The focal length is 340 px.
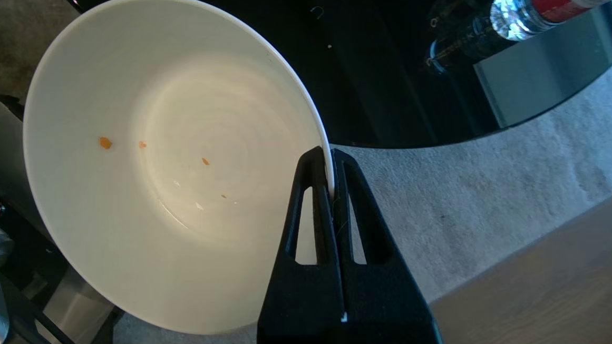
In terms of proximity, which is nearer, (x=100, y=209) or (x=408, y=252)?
(x=100, y=209)

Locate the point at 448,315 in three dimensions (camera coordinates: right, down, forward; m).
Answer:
(0.369, 0.373, 0.882)

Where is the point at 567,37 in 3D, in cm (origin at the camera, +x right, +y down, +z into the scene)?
(33.7, -17.3, 43.7)

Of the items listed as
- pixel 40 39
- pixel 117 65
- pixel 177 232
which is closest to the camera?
pixel 117 65

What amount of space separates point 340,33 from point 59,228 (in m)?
0.338

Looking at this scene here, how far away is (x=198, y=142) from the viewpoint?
0.566 ft

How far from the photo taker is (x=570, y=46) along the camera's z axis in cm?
43.8

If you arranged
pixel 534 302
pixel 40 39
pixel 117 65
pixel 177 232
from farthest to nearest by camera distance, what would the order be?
pixel 534 302, pixel 40 39, pixel 177 232, pixel 117 65

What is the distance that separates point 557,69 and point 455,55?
0.473ft

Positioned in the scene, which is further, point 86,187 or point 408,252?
point 408,252

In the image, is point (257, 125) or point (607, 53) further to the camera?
point (607, 53)

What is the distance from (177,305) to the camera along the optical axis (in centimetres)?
15.3

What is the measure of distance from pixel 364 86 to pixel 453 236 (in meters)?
0.639

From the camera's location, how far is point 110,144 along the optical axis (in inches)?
6.39

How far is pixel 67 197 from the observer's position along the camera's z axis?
147 millimetres

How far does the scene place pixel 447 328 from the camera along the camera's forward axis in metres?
0.886

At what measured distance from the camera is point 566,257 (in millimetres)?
944

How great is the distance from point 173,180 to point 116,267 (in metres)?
0.050

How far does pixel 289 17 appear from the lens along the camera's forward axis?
14.86 inches

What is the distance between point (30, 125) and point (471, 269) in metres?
0.973

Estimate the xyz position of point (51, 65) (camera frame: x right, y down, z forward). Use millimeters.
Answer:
(-96, -40, 125)

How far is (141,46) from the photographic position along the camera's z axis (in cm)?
13.8
